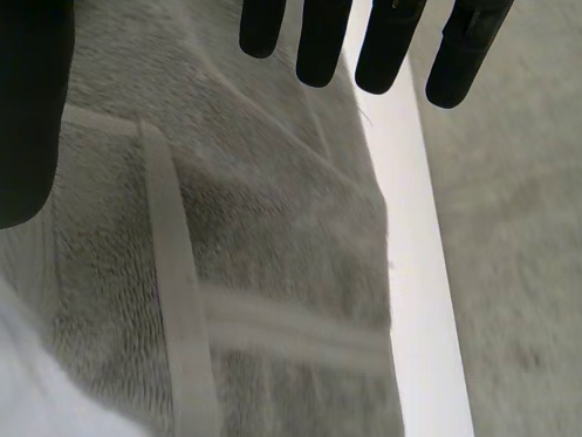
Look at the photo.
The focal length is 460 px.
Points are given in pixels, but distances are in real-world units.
the point at x=354, y=429 ↔ the point at x=38, y=273 distance: 24.4 centimetres.
the point at x=354, y=429 camera range: 33.1 centimetres.
estimated depth of the point at x=533, y=238: 54.7 centimetres.
